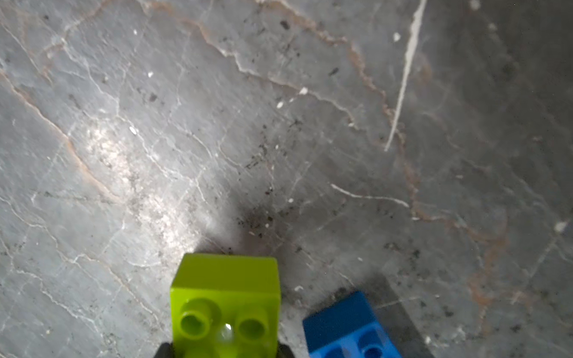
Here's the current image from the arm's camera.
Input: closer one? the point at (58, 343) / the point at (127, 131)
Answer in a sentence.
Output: Comparing the point at (58, 343) and the point at (127, 131), the smaller distance from the camera belongs to the point at (127, 131).
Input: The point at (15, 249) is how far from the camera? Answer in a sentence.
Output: In this image, the depth of the point at (15, 249) is roughly 0.118m.
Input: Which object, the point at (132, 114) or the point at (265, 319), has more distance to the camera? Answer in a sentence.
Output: As for the point at (132, 114) and the point at (265, 319), the farther away is the point at (132, 114).
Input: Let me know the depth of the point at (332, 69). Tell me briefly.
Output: The point at (332, 69) sits 0.113m from the camera.
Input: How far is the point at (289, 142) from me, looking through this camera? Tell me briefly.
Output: The camera depth at the point at (289, 142) is 0.118m.
